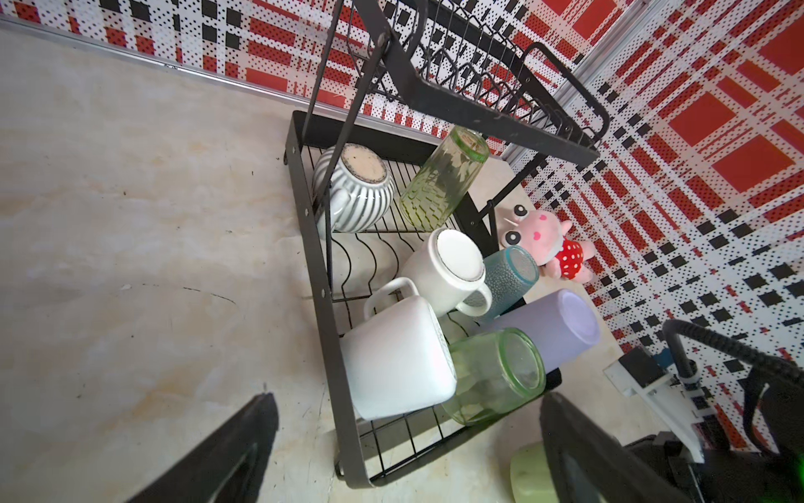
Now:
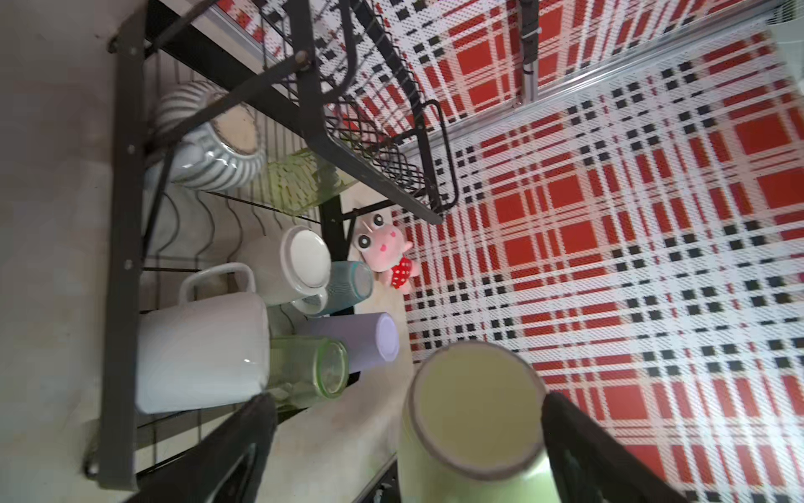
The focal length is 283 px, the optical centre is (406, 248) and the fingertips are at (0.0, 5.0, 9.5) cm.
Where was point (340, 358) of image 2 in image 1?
[528, 351]
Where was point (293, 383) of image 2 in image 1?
[483, 383]
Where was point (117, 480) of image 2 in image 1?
[357, 480]
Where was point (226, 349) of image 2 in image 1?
[408, 351]
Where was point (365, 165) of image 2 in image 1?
[472, 103]
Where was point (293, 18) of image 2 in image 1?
[364, 15]
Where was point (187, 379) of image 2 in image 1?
[386, 385]
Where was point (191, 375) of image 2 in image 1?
[387, 378]
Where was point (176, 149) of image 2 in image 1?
[330, 197]
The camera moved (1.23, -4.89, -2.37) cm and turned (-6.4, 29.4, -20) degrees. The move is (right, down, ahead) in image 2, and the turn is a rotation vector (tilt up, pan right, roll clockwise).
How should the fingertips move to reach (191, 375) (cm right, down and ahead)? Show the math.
Match in image 1: (387, 378)
Lens distortion: small
Corrected for the turn = (387, 378) rotated by (6.4, -29.4, 20) degrees = (178, 321)
Parallax in y = 321 - 375 = -54 px
Pixels from centre = 321 - 248 = 73 px
Depth = (focal length × move down - pixels from centre × move ahead) / parallax = (283 × (-4.89) - 73 × (-2.37)) / (-54) = (-1383.87 - (-173.01)) / (-54) = -1210.86 / (-54) = 22.4 cm
Right of the camera ≈ -17.0 cm
Down from the camera ≈ 9.4 cm
Offset = (right, down, depth) - fingertips = (-17.0, 9.4, 22.4) - (0.0, 5.0, 9.5) = (-17.0, 4.4, 12.9) cm
Between the fingers? no
